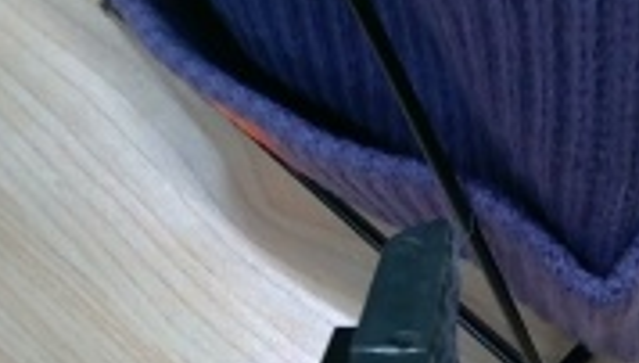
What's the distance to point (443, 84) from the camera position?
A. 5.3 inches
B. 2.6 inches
A
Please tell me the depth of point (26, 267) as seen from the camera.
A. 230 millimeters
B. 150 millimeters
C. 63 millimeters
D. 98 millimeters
A
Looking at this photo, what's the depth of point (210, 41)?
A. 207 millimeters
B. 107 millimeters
A
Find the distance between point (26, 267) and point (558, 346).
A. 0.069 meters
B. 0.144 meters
B
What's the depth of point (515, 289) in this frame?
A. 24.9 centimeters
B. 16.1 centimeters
B
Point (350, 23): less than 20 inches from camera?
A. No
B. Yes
B
